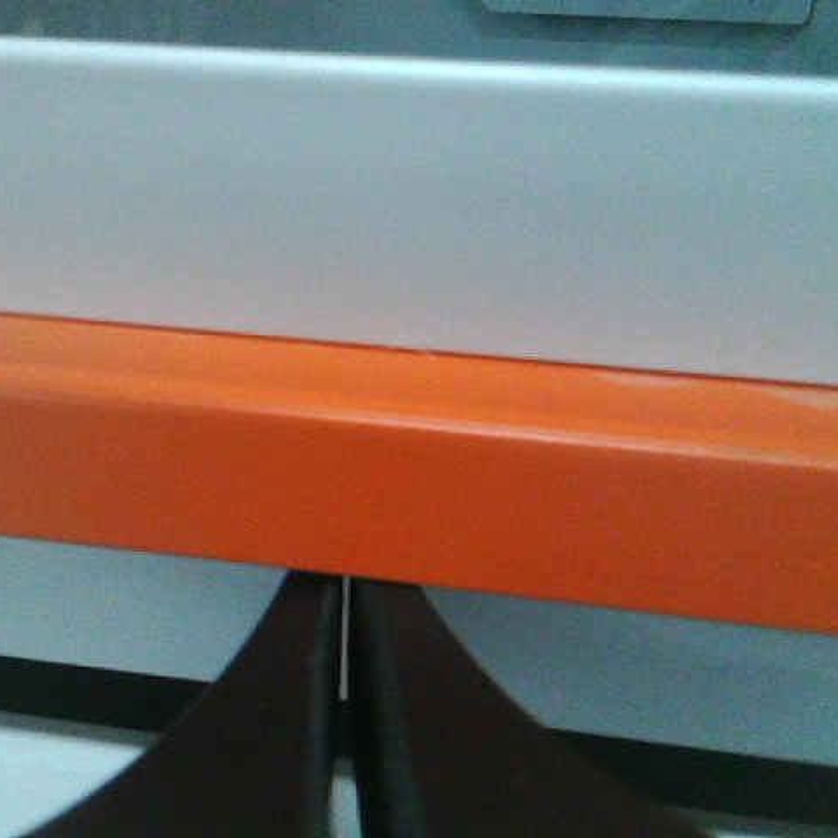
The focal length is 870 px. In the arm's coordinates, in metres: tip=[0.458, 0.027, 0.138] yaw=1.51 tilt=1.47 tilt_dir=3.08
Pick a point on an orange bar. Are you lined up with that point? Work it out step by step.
Orange bar: at (716, 498)
Going straight down, the gripper lands at: (344, 607)
Error right in the picture ≈ 0.039 m
Error up in the picture ≈ -0.013 m (as if seen from straight overhead; perspective puts the point's pixel above the landing spot)
Picture right, in the arm's axes = (cos(yaw), sin(yaw)) = (cos(1.51), sin(1.51)) = (0.061, 0.998)
Picture up, in the arm's axes = (-sin(yaw), cos(yaw)) = (-0.998, 0.061)
Move = error right × picture right + error up × picture up = 0.039 × (0.061, 0.998) + (-0.013) × (-0.998, 0.061) = (0.015, 0.038) m
Goal = tip + move = (0.458, 0.027) + (0.015, 0.038) = (0.473, 0.065) m
Length of the move = √(0.015² + 0.038²) = 0.041 m
Lined up (within 0.02 m)? 0.041 ≥ 0.02, so no
